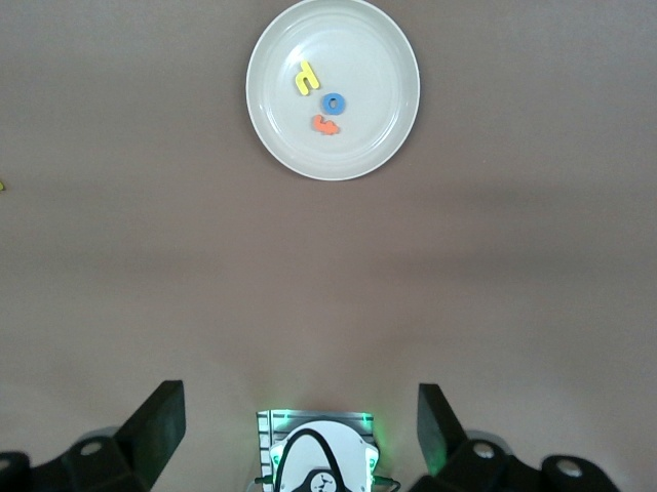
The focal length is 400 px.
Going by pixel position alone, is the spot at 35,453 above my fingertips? no
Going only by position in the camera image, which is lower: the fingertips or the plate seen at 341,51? the fingertips
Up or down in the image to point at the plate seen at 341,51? up
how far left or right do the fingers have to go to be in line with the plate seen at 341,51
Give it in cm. 2.5 centimetres to the right
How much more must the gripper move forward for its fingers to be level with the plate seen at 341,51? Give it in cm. 31.8 centimetres
